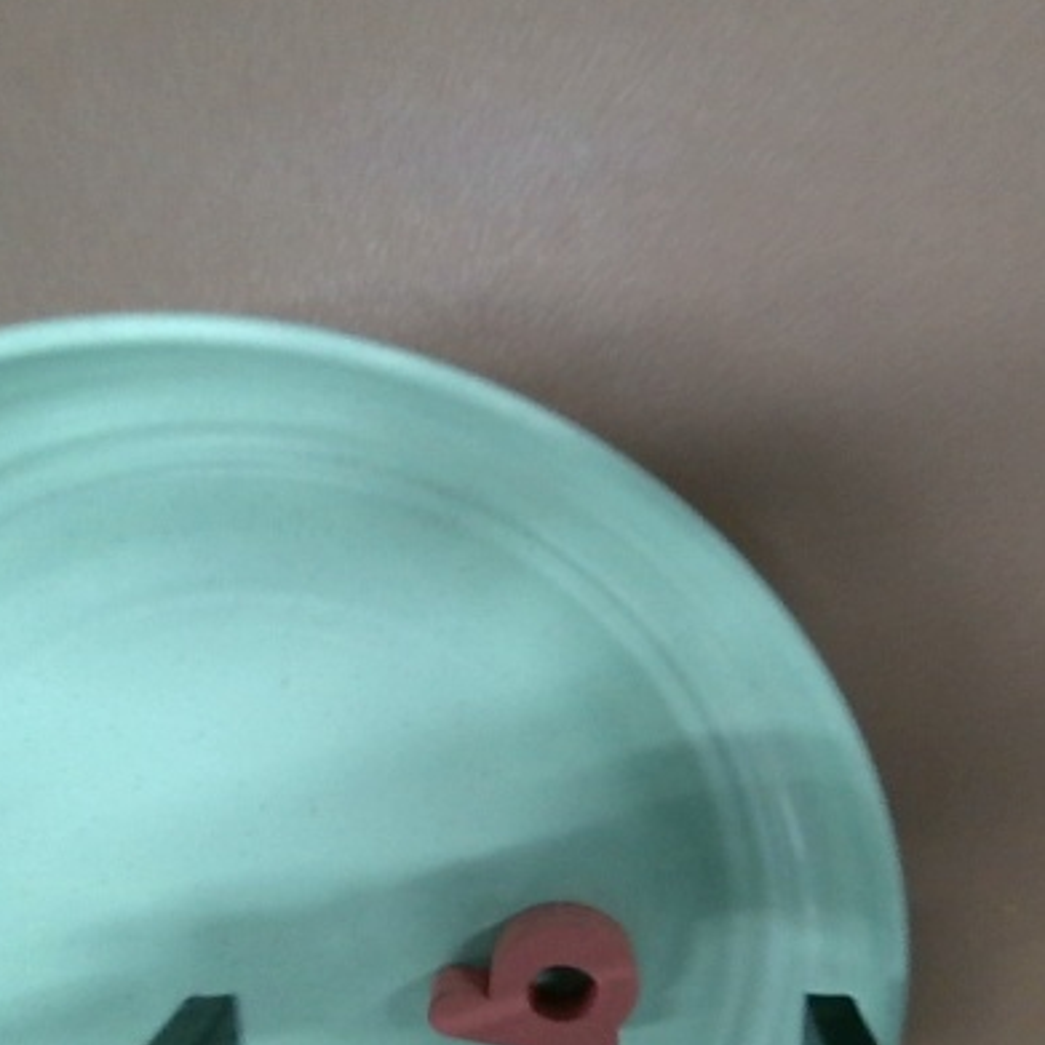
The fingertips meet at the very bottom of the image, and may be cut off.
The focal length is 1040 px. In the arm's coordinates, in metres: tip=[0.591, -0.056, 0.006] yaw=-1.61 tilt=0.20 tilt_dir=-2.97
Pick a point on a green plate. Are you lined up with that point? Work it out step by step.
Green plate: at (126, 648)
Where the gripper would land: (523, 1016)
Gap right in the picture ≈ -0.058 m
Gap up in the picture ≈ 0.061 m
Picture right, in the arm's axes = (cos(yaw), sin(yaw)) = (cos(-1.61), sin(-1.61)) = (-0.039, -0.999)
Picture up, in the arm's axes = (-sin(yaw), cos(yaw)) = (0.999, -0.039)
Move = gap right · picture right + gap up · picture up = -0.058 · (-0.039, -0.999) + 0.061 · (0.999, -0.039) = (0.063, 0.056) m
Target = tip + move = (0.591, -0.056) + (0.063, 0.056) = (0.654, 0.000) m
Distance to move = √(0.063² + 0.056²) = 0.084 m
Lined up (within 0.02 m)? 0.084 ≥ 0.02, so no
